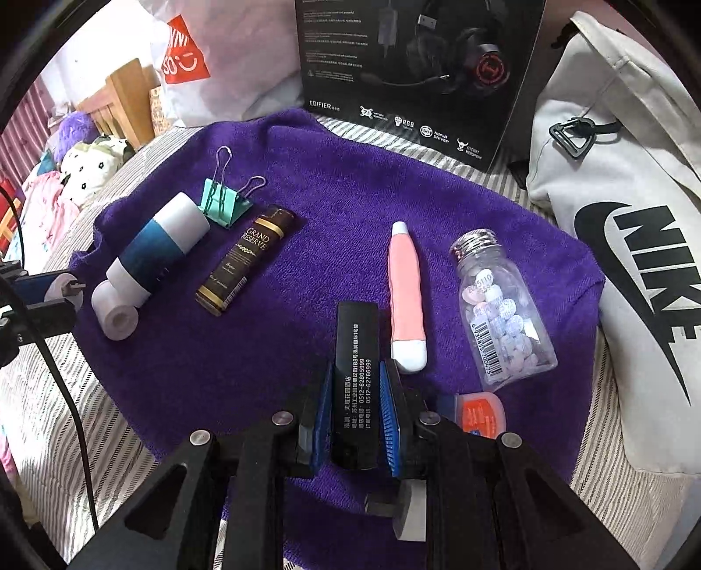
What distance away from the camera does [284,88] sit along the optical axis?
219 mm

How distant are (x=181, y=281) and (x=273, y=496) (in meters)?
0.146

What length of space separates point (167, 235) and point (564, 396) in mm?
232

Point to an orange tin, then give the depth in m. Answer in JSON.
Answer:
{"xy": [479, 414], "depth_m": 0.098}

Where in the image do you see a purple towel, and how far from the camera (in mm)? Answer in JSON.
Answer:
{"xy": [350, 184], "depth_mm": 171}

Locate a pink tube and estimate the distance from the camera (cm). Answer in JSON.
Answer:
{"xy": [405, 298], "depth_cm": 13.0}

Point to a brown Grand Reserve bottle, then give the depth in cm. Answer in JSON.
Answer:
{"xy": [247, 261], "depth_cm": 14.2}

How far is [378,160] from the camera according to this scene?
15.4 centimetres

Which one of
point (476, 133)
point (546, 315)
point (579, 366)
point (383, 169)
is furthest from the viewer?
point (476, 133)

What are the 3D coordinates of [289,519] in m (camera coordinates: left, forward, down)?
(0.031, 0.091, 0.102)

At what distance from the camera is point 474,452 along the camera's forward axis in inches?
2.61

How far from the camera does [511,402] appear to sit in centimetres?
11.6

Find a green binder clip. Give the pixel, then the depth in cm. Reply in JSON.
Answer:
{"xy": [225, 204], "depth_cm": 15.7}

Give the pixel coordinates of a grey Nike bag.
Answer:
(635, 245)

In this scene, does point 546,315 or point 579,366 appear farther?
point 546,315

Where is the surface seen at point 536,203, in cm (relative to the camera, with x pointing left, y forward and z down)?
(-15.2, 18.0, -8.0)

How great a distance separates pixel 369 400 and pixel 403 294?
0.053m

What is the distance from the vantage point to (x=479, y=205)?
141 millimetres

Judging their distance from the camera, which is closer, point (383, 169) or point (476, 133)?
point (383, 169)

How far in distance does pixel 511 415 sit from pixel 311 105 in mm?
322

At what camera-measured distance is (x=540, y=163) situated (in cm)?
15.4

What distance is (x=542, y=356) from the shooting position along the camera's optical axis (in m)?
0.091

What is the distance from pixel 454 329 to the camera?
13.4cm
